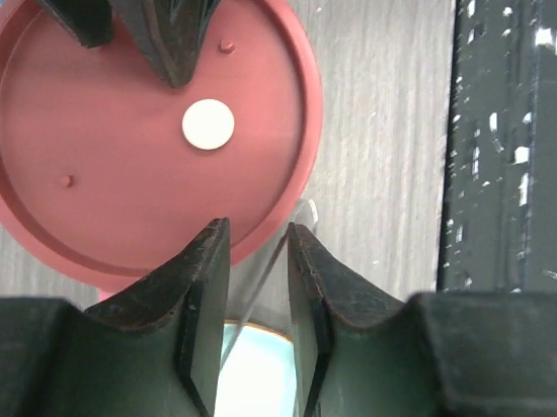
The red lid at (x=104, y=191) is at a depth of 18 centimetres.
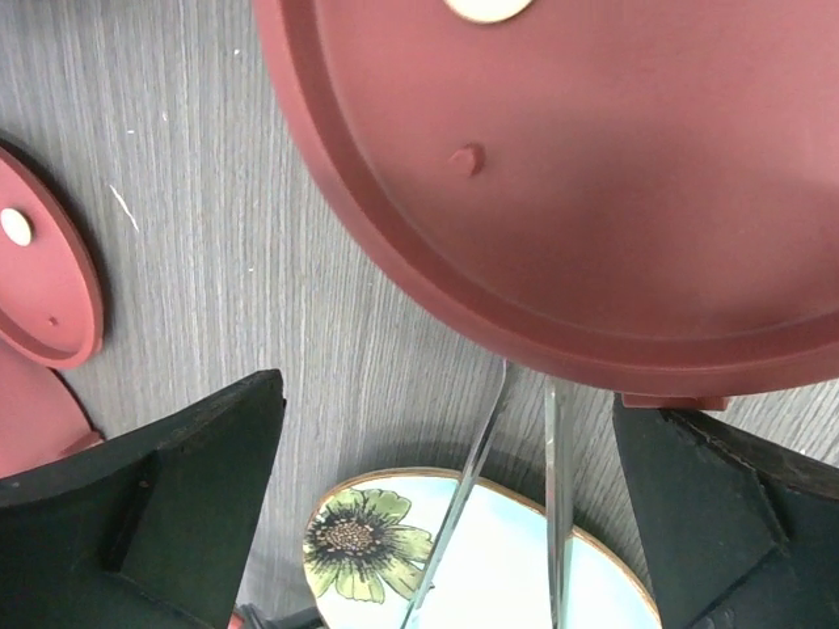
The lid at (x=5, y=241) is at a depth of 33 centimetres.
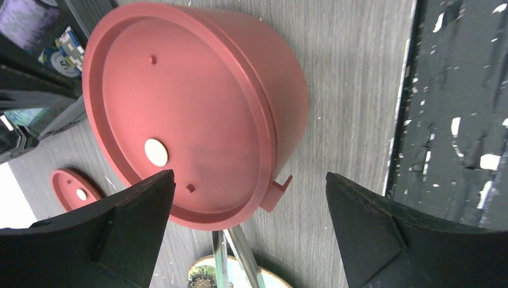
The lid at (x=175, y=101) is at a depth of 16 centimetres.
